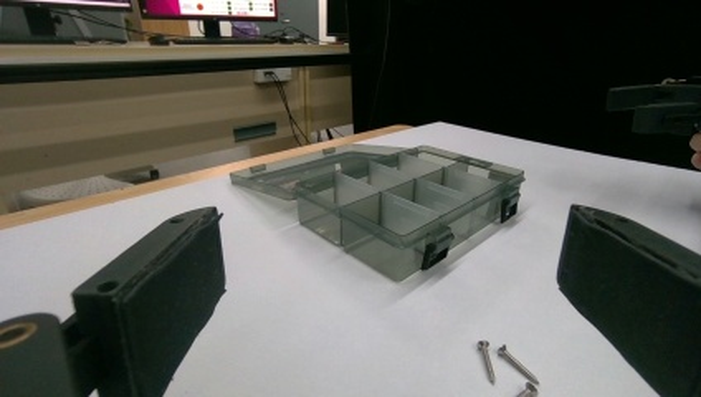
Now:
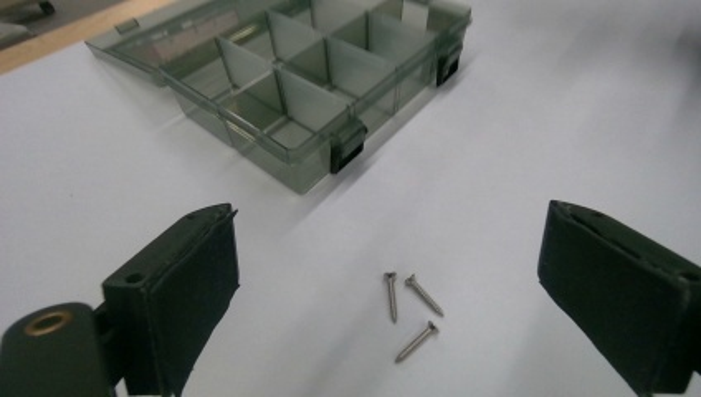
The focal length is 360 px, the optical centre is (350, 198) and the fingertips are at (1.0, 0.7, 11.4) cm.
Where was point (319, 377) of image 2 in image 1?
out of view
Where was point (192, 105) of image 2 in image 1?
[313, 212]
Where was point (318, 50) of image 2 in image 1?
[409, 186]
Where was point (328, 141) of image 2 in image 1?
[424, 239]
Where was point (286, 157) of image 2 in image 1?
[397, 242]
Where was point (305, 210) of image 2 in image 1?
[401, 294]
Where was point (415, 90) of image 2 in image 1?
[483, 224]
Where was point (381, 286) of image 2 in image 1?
[476, 354]
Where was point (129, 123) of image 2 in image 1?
[256, 224]
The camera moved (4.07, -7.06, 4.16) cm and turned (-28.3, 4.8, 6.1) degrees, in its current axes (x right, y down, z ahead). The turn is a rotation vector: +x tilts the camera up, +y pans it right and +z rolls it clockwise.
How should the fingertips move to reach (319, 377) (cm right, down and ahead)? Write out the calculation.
Same point in image 1: out of view, so can't triangulate
Estimated depth ≈ 15.8 cm
Right of the camera = (x - centre x) · depth / focal length = (319 - 350) · 15.8 / 360 = -1.4 cm
Down from the camera = (y - centre y) · depth / focal length = (377 - 198) · 15.8 / 360 = 7.9 cm
From the fingertips = (right, down, depth) - fingertips = (-1.4, 7.9, 15.8) - (1.0, 0.7, 11.4) = (-2.4, 7.2, 4.4) cm
Between the fingers? no
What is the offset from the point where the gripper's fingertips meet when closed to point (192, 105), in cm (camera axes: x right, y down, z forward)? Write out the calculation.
Same point in image 1: (313, 212)
Lens distortion: small
With the camera's turn undone = (313, 212) rotated by (28.3, -4.8, -6.1) degrees = (267, 27)
Parallax in y = 27 - 105 = -78 px
Pixels from centre = 27 - 198 = -171 px
Depth = (focal length · move down - pixels from centre · move ahead) / parallax = (360 · (-7.06) - (-171) · 4.16) / (-78) = (-2541.6 - (-711.36)) / (-78) = -1830.24 / (-78) = 23.5 cm
Right of the camera ≈ -10.4 cm
Down from the camera ≈ -6.2 cm
From the fingertips = (right, down, depth) - fingertips = (-10.4, -6.2, 23.5) - (1.0, 0.7, 11.4) = (-11.4, -6.9, 12.1) cm
Between the fingers? no
